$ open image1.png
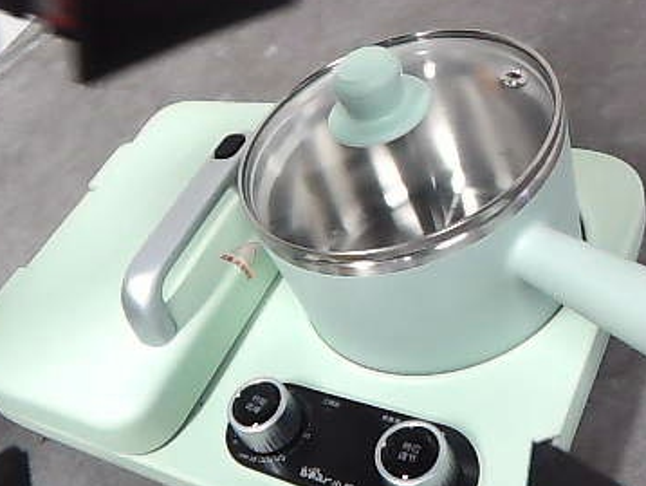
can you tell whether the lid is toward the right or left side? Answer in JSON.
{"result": "right"}
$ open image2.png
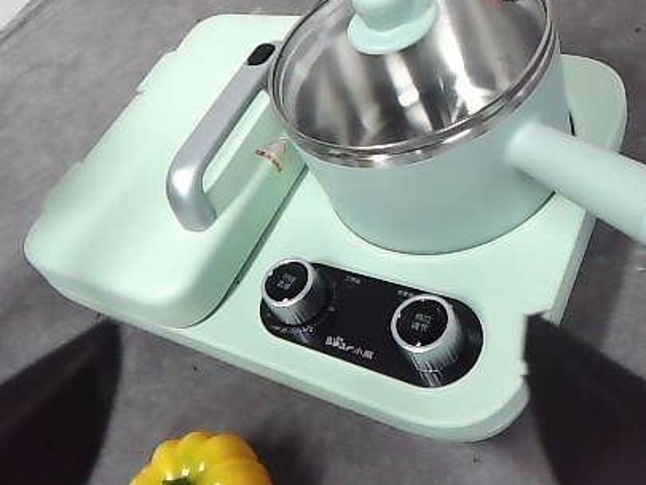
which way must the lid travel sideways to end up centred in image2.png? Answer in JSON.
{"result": "left"}
